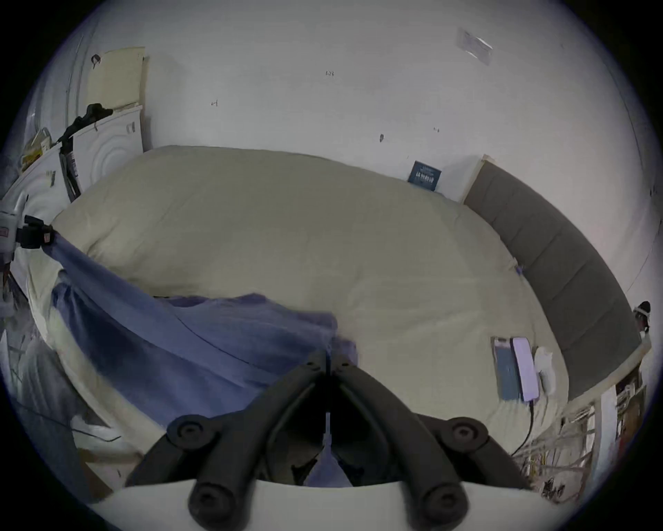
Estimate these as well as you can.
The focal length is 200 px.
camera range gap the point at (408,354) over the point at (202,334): 8 centimeters.
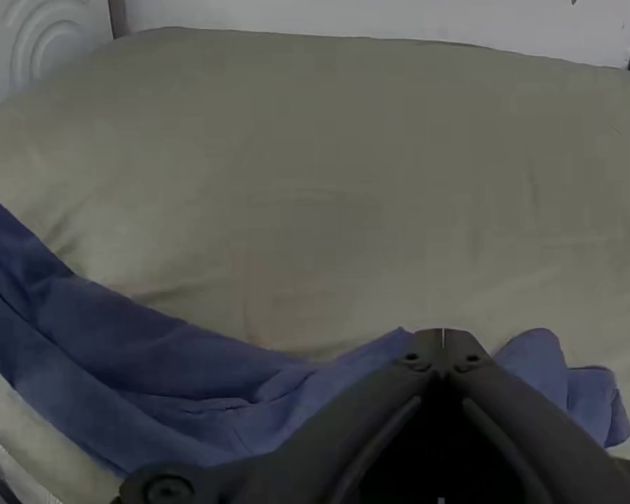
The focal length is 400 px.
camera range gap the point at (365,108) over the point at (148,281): 23 centimeters.
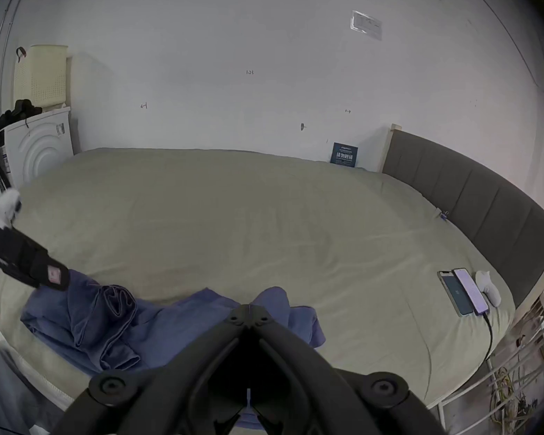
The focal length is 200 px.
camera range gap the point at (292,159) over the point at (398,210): 43 centimeters.
